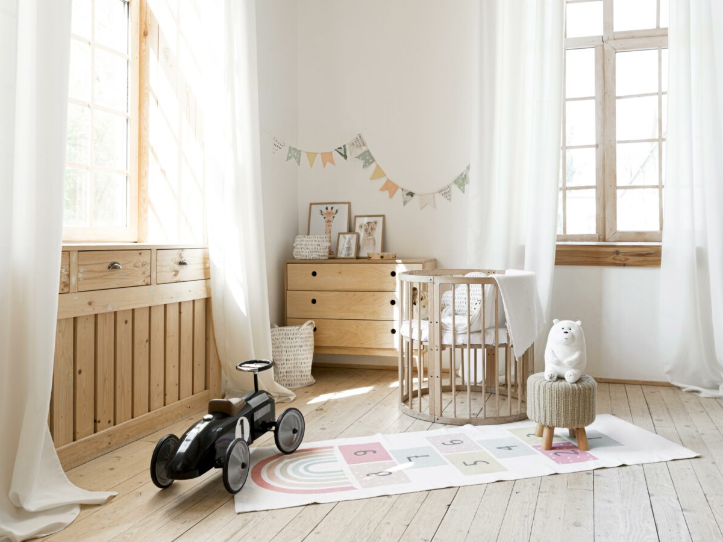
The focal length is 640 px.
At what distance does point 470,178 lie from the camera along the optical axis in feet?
12.1

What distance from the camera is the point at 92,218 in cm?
275

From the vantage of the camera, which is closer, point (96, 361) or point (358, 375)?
point (96, 361)

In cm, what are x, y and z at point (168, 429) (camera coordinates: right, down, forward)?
(-81, 67, 275)

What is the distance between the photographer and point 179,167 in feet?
10.0

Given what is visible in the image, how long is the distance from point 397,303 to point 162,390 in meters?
1.41

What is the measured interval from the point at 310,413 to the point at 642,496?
5.01 feet

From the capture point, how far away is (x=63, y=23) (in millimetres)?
2030

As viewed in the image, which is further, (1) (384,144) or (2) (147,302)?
(1) (384,144)

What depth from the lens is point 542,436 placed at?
8.25 ft

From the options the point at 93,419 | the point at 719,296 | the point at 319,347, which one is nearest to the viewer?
the point at 93,419

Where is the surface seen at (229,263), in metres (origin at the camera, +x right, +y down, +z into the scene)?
(-0.62, -0.04, 3.09)

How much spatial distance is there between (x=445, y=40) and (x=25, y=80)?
101 inches

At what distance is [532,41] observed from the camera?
140 inches

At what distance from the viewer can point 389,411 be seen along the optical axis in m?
3.01

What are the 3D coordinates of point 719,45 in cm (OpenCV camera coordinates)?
(185, -117, 323)

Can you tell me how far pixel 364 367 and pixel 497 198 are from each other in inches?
52.9

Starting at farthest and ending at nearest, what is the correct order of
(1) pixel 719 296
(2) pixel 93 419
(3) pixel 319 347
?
(3) pixel 319 347, (1) pixel 719 296, (2) pixel 93 419

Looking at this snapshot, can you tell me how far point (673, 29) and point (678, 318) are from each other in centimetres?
154

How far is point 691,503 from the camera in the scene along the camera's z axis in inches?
72.9

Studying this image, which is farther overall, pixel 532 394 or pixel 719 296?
pixel 719 296

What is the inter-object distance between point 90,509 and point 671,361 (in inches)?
113

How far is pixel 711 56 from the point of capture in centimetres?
326
